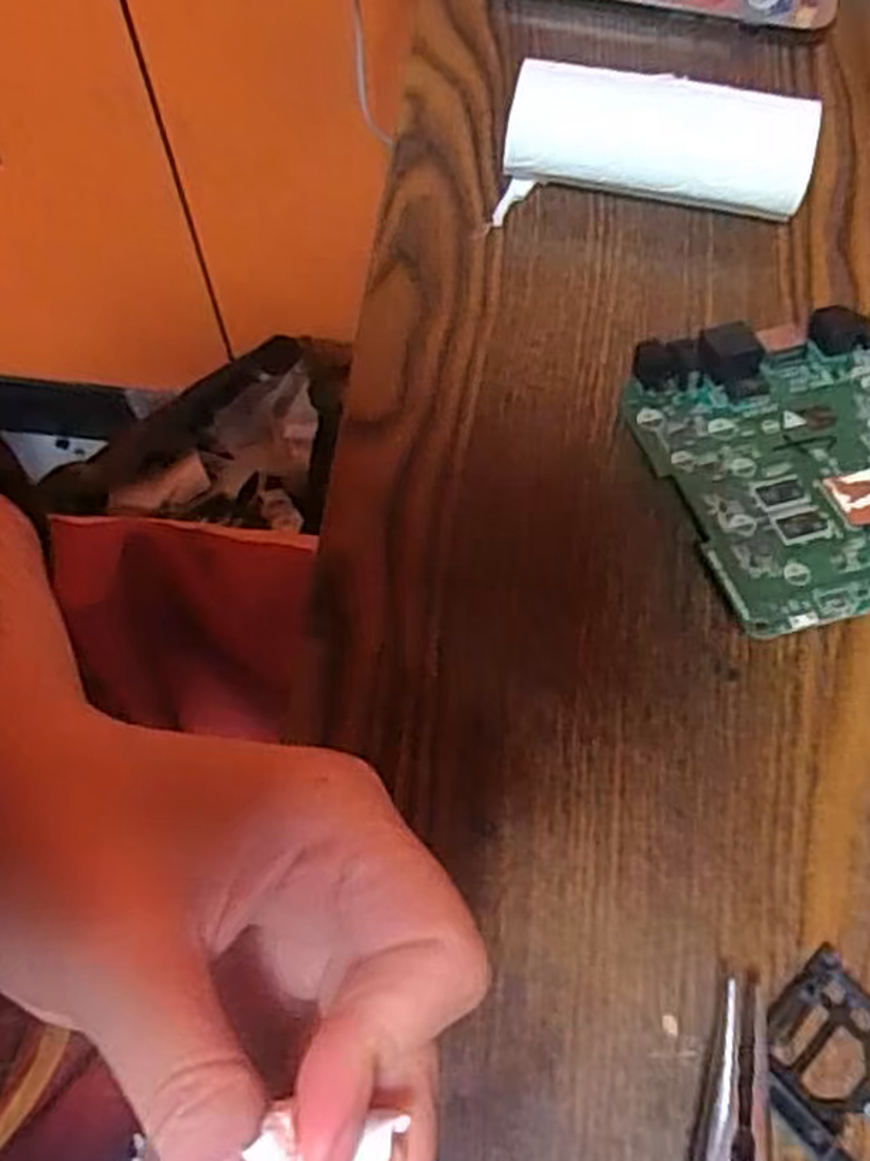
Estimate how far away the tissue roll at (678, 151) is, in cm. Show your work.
Edges: (504, 141), (812, 176)
True size ≈ 11.1 cm
Size in pixels = √((812 - 504)² + (176 - 141)²) = 310 px
Focal length ≈ 990 px
Distance = focal length × true size / size in pixels = 990 × 11.1 / 310 = 35.4 cm
